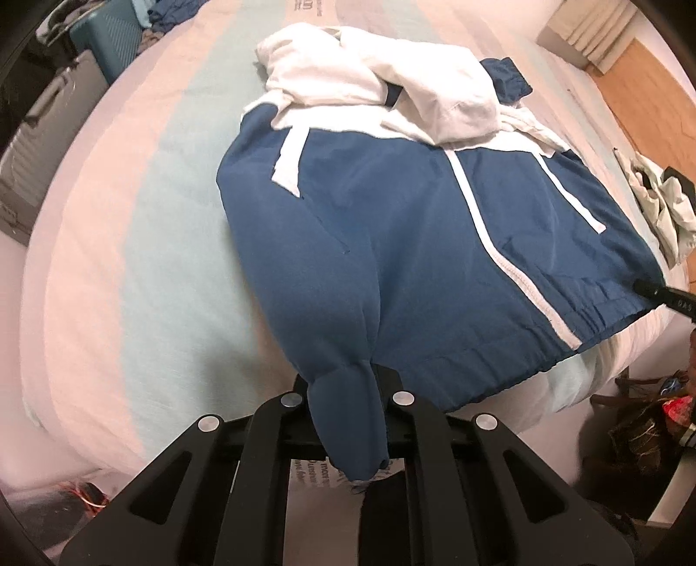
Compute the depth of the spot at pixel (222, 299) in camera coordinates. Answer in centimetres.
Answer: Looks like 19.2 centimetres.
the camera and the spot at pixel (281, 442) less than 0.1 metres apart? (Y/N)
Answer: Y
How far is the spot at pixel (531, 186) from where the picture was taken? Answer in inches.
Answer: Looks like 10.2 inches.
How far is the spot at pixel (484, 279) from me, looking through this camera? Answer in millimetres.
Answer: 199 millimetres or so.
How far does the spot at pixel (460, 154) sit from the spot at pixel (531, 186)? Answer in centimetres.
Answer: My estimate is 10.3 centimetres.
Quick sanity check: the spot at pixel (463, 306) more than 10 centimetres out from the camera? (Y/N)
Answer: Y
